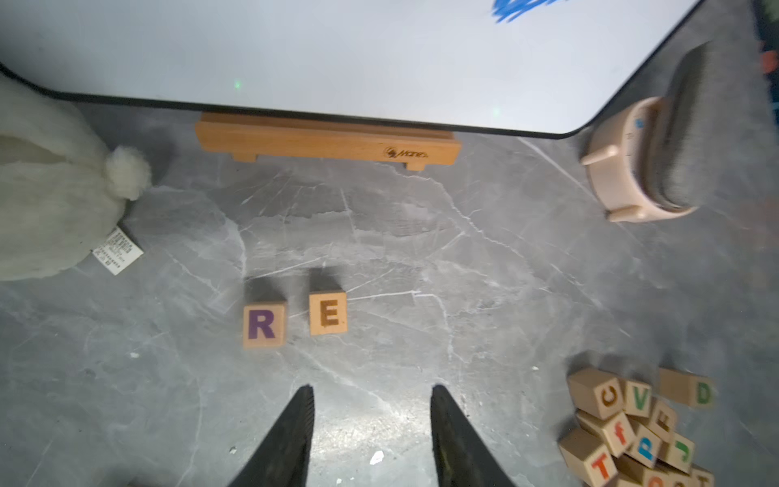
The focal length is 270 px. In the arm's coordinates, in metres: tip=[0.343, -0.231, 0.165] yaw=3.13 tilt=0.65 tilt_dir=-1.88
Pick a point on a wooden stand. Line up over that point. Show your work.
Wooden stand: at (247, 136)
Where the gripper would land: (340, 331)
Gap right in the image ≈ -0.070 m
Gap up in the image ≈ 0.131 m
Image right, in the arm's axes = (cos(yaw), sin(yaw)) = (cos(3.13), sin(3.13)) = (-1.000, 0.012)
Image up, in the arm's axes = (-sin(yaw), cos(yaw)) = (-0.012, -1.000)
Move = gap right × image right + gap up × image up = -0.070 × (-1.000, 0.012) + 0.131 × (-0.012, -1.000) = (0.068, -0.132) m
Goal = tip + move = (0.343, -0.231) + (0.068, -0.132) = (0.411, -0.363) m
Length of the move = √(0.068² + (-0.132)²) = 0.148 m
Lined up to begin with (within 0.02 m)? 0.148 ≥ 0.02, so no
